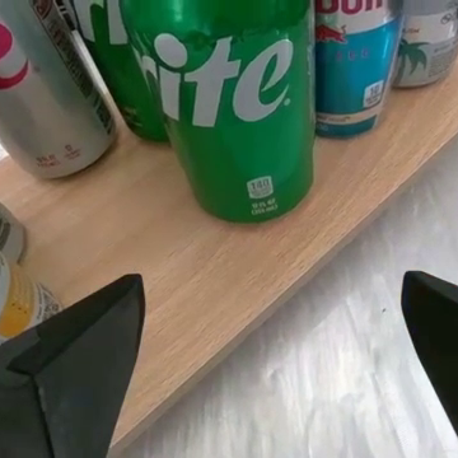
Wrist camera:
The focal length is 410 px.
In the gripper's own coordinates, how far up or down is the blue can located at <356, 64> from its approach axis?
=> 0.060 meters up
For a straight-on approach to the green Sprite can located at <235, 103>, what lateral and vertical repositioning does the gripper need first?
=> 0.010 meters left, 0.047 meters up
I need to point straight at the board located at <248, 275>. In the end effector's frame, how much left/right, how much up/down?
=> 0.004 meters left, 0.032 meters down
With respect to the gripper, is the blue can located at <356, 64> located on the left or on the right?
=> right
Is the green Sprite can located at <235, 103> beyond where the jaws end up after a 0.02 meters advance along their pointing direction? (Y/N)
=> Y
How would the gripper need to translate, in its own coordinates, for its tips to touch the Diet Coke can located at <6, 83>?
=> 0.113 meters left, 0.053 meters up, 0.099 meters forward
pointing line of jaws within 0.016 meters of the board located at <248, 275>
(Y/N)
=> N
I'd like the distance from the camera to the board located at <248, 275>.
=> 0.193 meters
